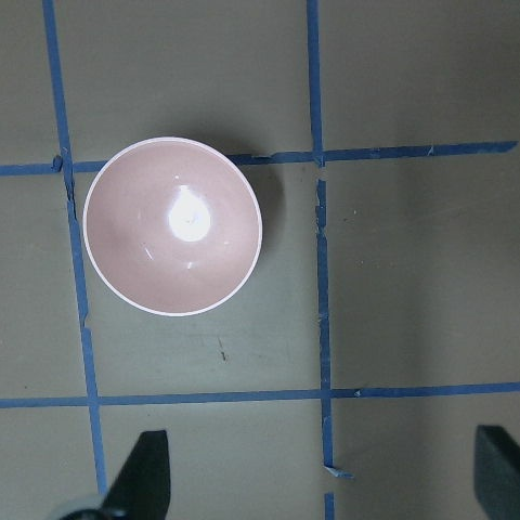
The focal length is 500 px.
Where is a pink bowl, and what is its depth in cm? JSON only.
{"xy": [173, 226], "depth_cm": 47.9}
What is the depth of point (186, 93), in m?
0.464
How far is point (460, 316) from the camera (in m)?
0.495
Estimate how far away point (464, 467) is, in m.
0.522
